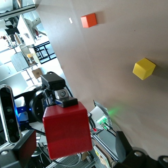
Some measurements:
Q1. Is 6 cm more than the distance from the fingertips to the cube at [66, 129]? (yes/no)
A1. Yes

